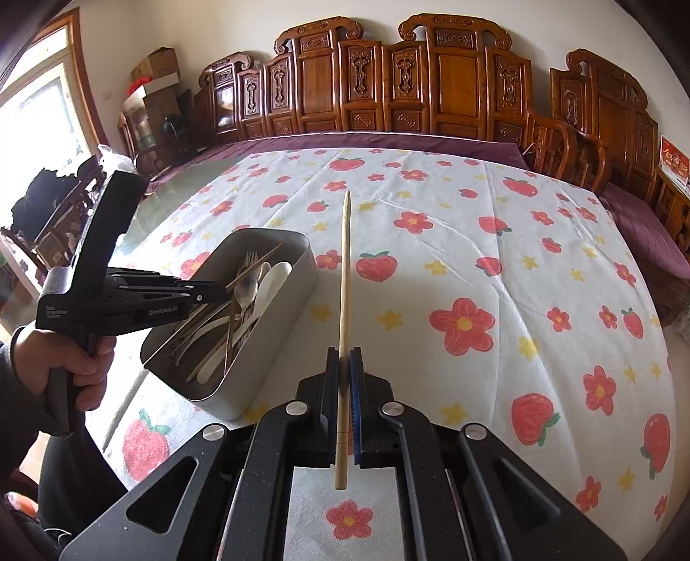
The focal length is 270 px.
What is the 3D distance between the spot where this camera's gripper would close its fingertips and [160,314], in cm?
12.0

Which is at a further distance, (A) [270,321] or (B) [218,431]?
(A) [270,321]

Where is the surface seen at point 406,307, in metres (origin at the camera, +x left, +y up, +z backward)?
(-0.066, -0.016, -0.271)

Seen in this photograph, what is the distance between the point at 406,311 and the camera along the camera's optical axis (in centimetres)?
26.7

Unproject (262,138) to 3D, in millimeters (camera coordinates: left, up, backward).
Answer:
(478, 898, -1327)

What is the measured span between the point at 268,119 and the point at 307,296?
4.847ft

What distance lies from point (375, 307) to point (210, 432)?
225mm

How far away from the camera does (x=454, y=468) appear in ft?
0.20

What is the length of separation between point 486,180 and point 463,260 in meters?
0.27

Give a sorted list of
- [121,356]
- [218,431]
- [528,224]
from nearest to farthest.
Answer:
[218,431] → [121,356] → [528,224]

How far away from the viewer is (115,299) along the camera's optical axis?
4.44 inches

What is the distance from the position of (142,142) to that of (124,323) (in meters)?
2.06

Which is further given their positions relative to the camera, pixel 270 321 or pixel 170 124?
pixel 170 124

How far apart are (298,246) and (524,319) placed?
0.883ft

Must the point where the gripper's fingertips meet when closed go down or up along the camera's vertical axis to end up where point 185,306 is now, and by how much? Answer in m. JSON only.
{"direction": "up", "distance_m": 0.026}

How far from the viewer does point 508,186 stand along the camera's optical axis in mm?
426

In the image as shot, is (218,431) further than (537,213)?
No

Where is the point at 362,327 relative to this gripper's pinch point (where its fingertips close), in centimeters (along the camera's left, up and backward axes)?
(-1.7, 0.1, -13.2)

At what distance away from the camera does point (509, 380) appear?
198 millimetres

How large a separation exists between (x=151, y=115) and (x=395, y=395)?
214.7 centimetres

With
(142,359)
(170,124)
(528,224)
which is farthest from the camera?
(170,124)

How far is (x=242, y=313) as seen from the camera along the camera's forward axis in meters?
0.27

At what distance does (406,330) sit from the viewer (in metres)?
0.25

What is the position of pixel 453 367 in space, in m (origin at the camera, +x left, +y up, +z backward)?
(-0.099, -0.069, -0.219)

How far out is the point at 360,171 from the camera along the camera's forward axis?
51.4 cm

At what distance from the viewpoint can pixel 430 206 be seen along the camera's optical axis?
393mm

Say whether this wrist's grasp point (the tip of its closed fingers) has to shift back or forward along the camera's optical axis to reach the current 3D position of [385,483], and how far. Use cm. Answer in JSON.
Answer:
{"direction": "forward", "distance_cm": 3.2}
